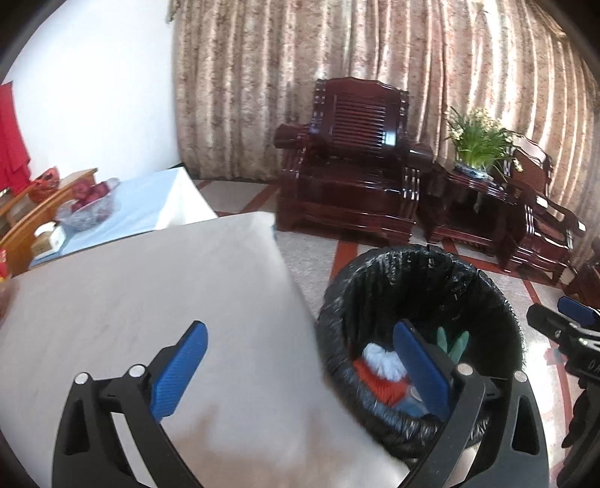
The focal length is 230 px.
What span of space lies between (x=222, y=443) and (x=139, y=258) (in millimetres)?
387

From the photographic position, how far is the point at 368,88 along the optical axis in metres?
1.327

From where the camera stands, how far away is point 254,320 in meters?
0.300

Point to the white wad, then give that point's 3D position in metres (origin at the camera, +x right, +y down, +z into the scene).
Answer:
(383, 360), at (0.162, 0.209, 0.400)

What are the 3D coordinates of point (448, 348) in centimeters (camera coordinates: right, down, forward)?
(30.6, 19.3, 37.5)

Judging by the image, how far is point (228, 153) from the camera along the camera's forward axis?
1995mm

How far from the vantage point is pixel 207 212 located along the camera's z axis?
1.060 metres

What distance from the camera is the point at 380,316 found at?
41.6 cm

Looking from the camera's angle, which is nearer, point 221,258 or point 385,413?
point 385,413

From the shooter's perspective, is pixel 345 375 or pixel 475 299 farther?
pixel 475 299

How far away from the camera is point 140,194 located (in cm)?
65.7

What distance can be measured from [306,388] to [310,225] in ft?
4.222

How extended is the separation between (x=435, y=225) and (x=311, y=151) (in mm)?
950

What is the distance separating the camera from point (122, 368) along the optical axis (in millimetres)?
211

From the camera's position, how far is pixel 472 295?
33.8 cm

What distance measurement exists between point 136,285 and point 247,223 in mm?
269

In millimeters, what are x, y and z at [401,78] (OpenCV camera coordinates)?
(775, -1362, 1252)

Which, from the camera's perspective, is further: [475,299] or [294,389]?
[475,299]
